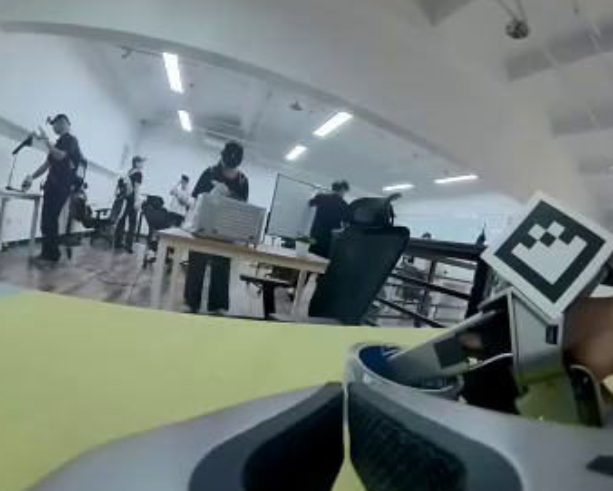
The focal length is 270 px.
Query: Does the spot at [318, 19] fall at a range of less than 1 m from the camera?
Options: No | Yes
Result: No
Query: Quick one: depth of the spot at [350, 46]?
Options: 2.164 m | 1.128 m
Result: 2.164 m
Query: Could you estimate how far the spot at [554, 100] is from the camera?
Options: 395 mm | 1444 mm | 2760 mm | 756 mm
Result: 2760 mm
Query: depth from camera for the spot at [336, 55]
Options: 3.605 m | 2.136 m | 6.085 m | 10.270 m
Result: 2.136 m
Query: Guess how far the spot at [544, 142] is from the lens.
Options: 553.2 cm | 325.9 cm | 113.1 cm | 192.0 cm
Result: 325.9 cm
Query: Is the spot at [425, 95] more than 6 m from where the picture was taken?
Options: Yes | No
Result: No
